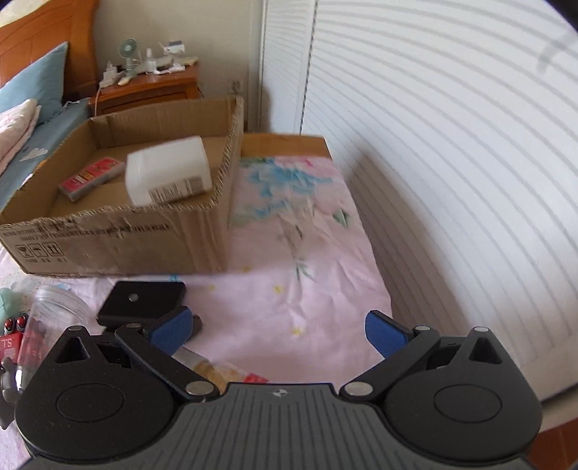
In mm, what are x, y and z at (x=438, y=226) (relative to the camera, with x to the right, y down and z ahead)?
(210, -28, 313)

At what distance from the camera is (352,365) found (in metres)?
0.179

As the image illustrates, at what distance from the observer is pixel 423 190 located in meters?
0.328

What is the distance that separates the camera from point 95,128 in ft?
1.056

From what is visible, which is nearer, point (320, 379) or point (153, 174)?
point (320, 379)

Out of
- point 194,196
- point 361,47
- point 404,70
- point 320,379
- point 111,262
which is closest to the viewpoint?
point 320,379

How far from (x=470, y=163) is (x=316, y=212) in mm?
191

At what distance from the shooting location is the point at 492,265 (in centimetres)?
23.1

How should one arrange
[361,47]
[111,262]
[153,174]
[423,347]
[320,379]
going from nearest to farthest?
[423,347] < [320,379] < [111,262] < [153,174] < [361,47]

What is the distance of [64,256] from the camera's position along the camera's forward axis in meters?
0.189

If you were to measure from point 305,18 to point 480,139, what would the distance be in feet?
2.178

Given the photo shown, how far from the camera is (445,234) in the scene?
0.301 m

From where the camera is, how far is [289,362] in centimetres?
18.2

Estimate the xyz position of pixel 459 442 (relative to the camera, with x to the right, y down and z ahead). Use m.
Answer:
(0.035, 0.038, 0.033)

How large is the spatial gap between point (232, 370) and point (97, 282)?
156mm

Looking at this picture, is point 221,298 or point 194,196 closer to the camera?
point 221,298

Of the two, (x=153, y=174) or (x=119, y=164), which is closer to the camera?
(x=153, y=174)

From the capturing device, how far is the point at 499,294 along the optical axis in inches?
8.74

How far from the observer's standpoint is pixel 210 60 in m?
1.154

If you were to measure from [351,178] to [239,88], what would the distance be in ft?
3.842

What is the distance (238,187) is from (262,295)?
0.480 ft

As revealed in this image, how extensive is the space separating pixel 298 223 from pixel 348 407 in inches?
9.07

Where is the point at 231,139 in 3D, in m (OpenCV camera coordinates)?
(-0.045, -0.102, 0.235)
